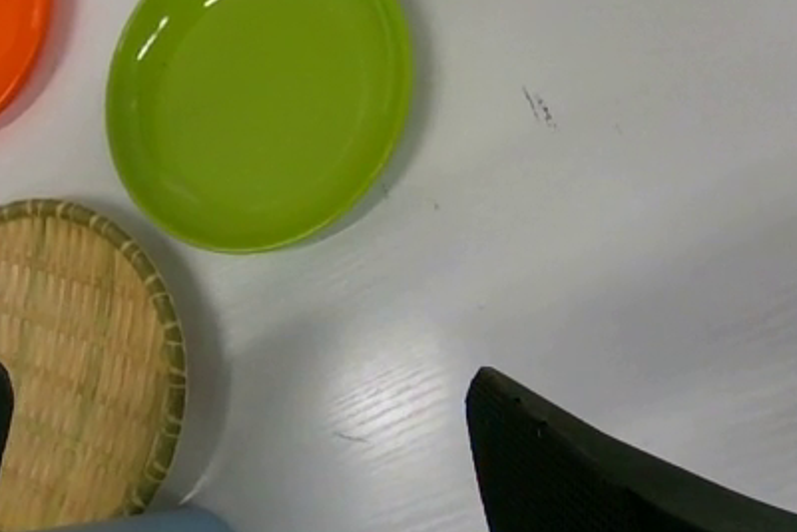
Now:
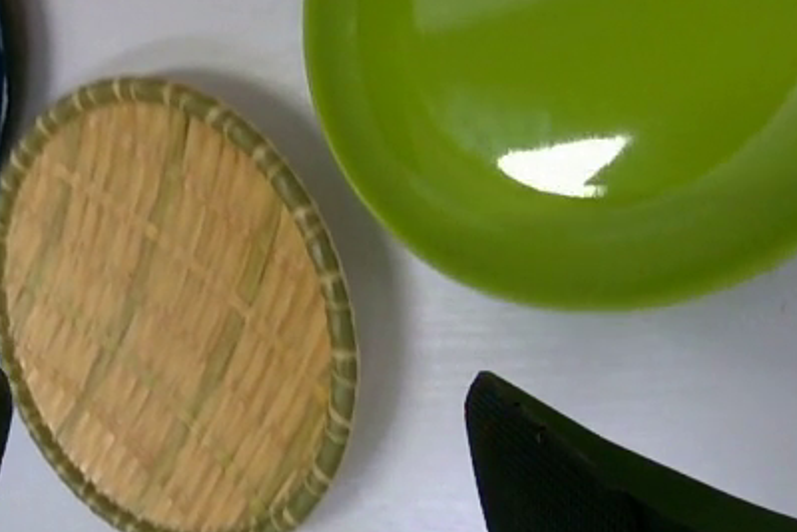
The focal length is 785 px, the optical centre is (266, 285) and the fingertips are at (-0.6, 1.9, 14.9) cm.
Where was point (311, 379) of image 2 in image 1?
[155, 360]
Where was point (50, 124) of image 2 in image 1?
out of view
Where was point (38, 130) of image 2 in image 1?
out of view
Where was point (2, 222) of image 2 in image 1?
out of view
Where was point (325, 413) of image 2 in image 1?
[168, 376]
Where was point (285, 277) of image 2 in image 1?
[125, 300]
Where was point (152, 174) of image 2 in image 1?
[23, 269]
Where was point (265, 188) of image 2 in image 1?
[101, 242]
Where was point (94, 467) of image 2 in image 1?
[6, 519]
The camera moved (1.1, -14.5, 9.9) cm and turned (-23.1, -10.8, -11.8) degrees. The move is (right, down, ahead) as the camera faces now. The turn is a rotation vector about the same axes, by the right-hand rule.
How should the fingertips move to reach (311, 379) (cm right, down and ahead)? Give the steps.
Same point in image 1: (155, 360)
Lens distortion: small
With the camera's turn undone = (155, 360) rotated by (23.1, 10.8, 11.8) degrees = (323, 27)
Parallax in y = 27 - 379 = -352 px
Pixels from centre = 27 - 285 = -258 px
Depth = (focal length * move down - pixels from centre * move ahead) / parallax = (785 * (-14.5) - (-258) * 9.9) / (-352) = (-11382.5 - (-2554.2)) / (-352) = -8828.3 / (-352) = 25.1 cm
Right of the camera = (x - centre x) * depth / focal length = (311 - 266) * 25.1 / 785 = 1.4 cm
Down from the camera = (y - centre y) * depth / focal length = (379 - 285) * 25.1 / 785 = 3.0 cm
Offset = (right, down, depth) - fingertips = (1.4, 3.0, 25.1) - (-0.6, 1.9, 14.9) = (2.0, 1.1, 10.2) cm
Between the fingers? no
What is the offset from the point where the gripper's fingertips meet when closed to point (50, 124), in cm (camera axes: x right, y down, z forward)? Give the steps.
Same point in image 1: out of view, so can't triangulate
Depth by eye: about 29.0 cm
Right of the camera = (x - centre x) * depth / focal length = (50 - 266) * 29.0 / 785 = -8.0 cm
Down from the camera = (y - centre y) * depth / focal length = (124 - 285) * 29.0 / 785 = -5.9 cm
Offset = (right, down, depth) - fingertips = (-8.0, -5.9, 29.0) - (-0.6, 1.9, 14.9) = (-7.4, -7.8, 14.1) cm
Between the fingers? no
